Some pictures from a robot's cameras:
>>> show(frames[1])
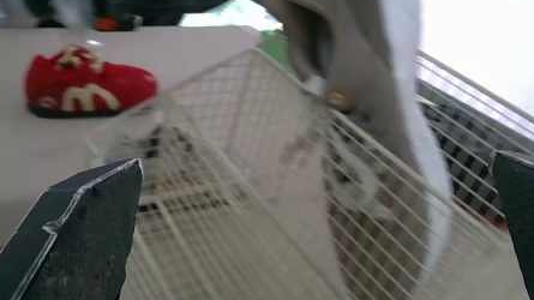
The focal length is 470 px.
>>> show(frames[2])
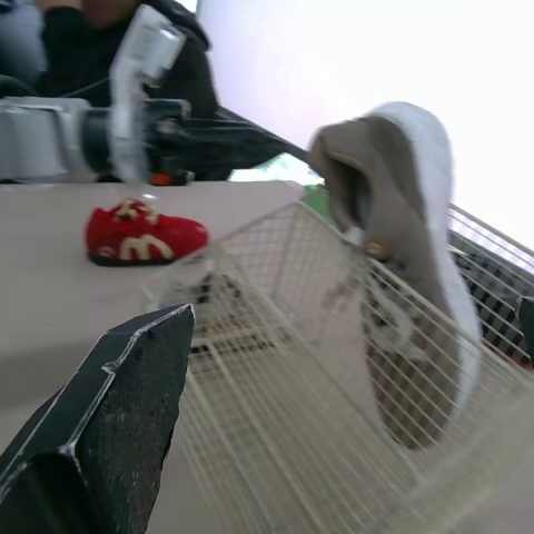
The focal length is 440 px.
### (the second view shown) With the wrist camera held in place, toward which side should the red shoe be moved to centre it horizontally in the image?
Right.

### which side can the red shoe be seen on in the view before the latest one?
Left.

